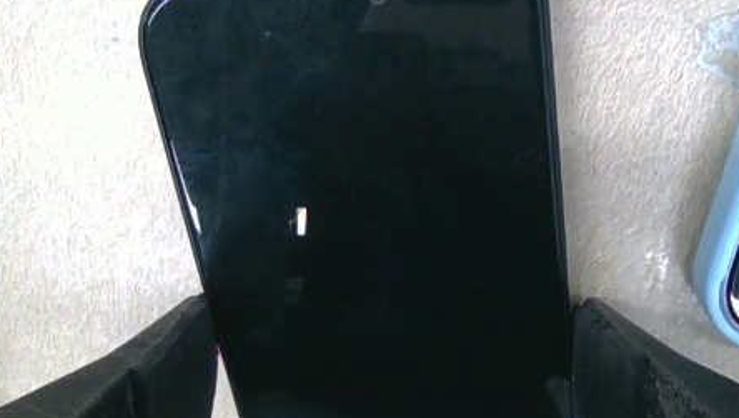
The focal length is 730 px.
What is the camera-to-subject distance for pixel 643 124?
0.135 metres

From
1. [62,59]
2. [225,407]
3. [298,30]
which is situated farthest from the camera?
[225,407]

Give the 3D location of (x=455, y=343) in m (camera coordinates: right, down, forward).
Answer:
(0.017, 0.027, 0.142)

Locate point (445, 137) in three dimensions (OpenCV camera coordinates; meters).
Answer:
(0.014, -0.013, 0.129)

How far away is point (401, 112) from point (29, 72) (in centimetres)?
7.9

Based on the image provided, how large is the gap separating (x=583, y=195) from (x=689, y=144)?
0.022 meters

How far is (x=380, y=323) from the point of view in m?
0.142

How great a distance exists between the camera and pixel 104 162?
155 millimetres

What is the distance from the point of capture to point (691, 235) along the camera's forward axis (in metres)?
0.140

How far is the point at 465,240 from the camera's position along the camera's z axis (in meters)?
0.135

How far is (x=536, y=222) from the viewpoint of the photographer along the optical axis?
0.133m

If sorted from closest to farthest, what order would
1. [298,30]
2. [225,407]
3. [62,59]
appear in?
[298,30] < [62,59] < [225,407]

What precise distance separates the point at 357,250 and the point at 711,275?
0.216ft

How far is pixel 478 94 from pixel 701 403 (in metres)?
0.063

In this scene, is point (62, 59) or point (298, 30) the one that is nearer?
point (298, 30)

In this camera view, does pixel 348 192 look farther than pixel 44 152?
No

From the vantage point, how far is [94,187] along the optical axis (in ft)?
0.517

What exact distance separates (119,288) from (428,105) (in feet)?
0.277

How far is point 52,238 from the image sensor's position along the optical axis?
0.163 metres

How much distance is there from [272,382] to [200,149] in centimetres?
5.0

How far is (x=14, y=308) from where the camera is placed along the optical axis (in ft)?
0.561

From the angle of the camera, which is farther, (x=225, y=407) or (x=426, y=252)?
(x=225, y=407)

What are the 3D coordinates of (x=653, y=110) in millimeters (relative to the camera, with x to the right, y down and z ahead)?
(53, -18, 134)
